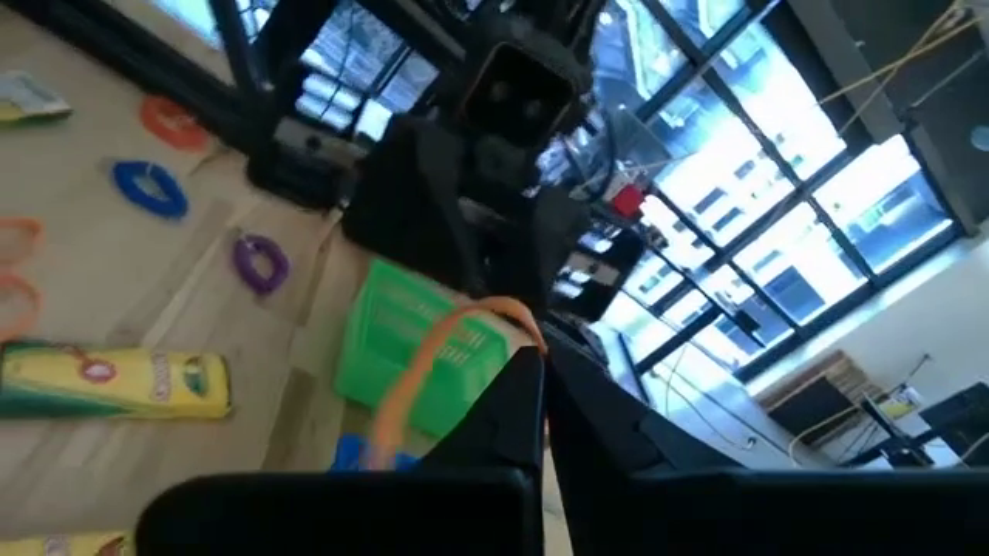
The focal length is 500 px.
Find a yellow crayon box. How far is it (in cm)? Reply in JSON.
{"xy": [64, 380], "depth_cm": 23.6}
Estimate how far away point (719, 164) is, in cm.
373.0
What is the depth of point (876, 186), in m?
3.815
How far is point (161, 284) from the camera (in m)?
0.325
